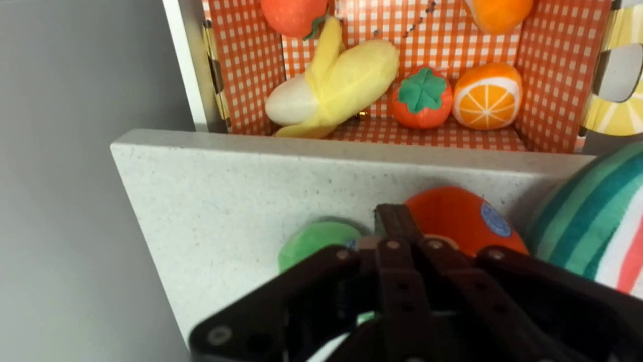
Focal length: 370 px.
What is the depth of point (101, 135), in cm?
36.5
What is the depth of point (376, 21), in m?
0.333
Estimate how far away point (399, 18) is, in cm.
32.7
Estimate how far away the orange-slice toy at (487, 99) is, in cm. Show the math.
Real size ≈ 5.4 cm
Opposite edges: (487, 64), (487, 129)
Size in pixels = 129 - 64 = 65 px
Distance = focal length * real size / size in pixels = 370 * 5.4 / 65 = 30.7 cm
